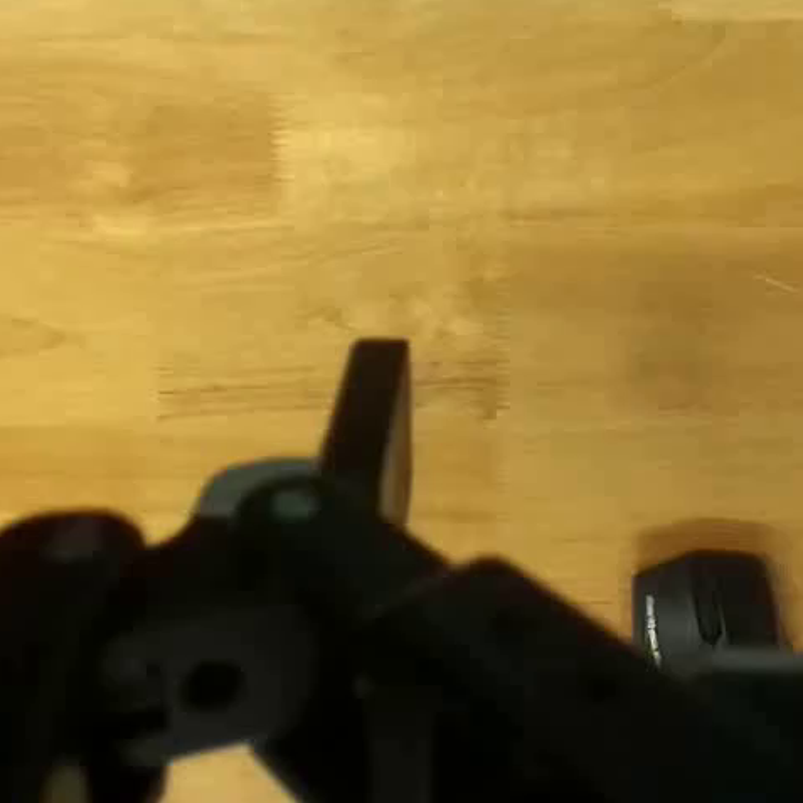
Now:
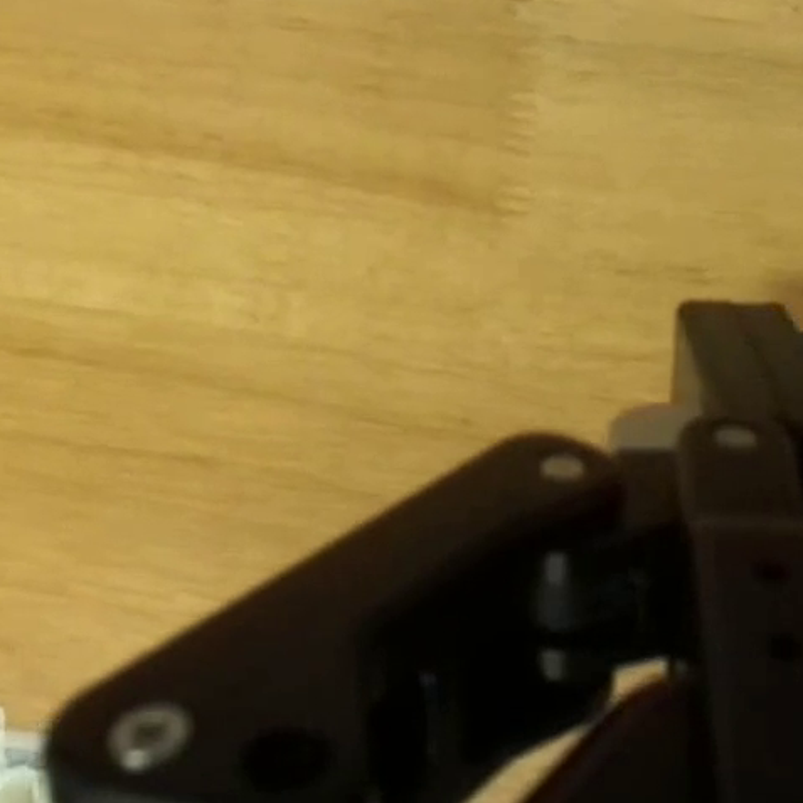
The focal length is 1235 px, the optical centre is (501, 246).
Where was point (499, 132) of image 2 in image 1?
[487, 483]
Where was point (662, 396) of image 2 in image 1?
[590, 597]
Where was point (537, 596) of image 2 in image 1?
on the gripper
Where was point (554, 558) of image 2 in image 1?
on the gripper
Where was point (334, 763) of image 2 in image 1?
on the gripper
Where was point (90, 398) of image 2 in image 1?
hidden
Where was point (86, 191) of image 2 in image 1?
hidden
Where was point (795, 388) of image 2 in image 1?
on the gripper
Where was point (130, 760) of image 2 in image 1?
on the gripper
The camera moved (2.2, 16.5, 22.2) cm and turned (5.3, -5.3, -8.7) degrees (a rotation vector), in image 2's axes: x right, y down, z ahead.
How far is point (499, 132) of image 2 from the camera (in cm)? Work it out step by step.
Match in image 1: (487, 483)
Lens distortion: small
With the camera's turn undone = (487, 483) rotated by (-5.3, 5.3, 8.7) degrees = (557, 608)
Shift in y = 608 - 132 = 476 px
Pixels from centre = 608 - 246 = 362 px
Depth = (focal length × move down - pixels from centre × move ahead) / shift = (1235 × 16.5 - 362 × 22.2) / 476 = (20377.5 - 8036.4) / 476 = 12341.1 / 476 = 25.9 cm
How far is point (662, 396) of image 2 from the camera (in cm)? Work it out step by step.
Match in image 1: (590, 597)
Lens distortion: small
With the camera's turn undone = (590, 597) rotated by (-5.3, 5.3, 8.7) degrees = (645, 747)
Shift in y = 747 - 396 = 351 px
Pixels from centre = 747 - 246 = 501 px
Depth = (focal length × move down - pixels from centre × move ahead) / shift = (1235 × 16.5 - 501 × 22.2) / 351 = (20377.5 - 11122.2) / 351 = 9255.3 / 351 = 26.4 cm
